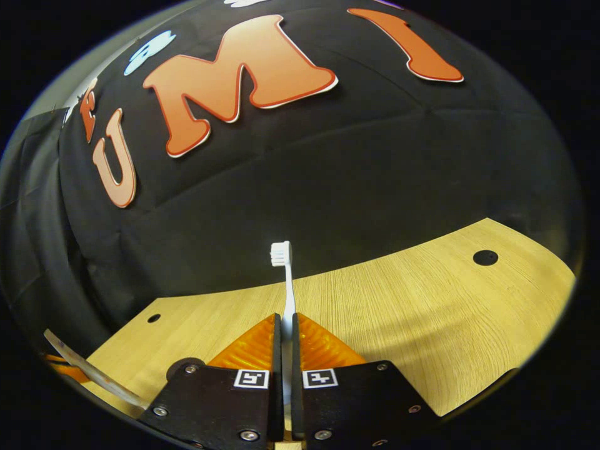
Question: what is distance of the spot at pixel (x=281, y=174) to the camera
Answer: Estimated at 36.6 cm.

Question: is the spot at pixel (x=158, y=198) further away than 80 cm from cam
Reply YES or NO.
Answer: NO.

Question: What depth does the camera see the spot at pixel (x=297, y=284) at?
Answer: Roughly 46.5 cm.

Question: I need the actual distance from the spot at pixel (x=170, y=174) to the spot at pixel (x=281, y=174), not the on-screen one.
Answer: About 26.6 cm, straight-line.

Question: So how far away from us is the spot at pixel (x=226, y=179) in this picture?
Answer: About 37.9 cm from the camera.

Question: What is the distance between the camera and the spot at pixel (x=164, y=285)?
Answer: Roughly 59.1 cm from the viewpoint.

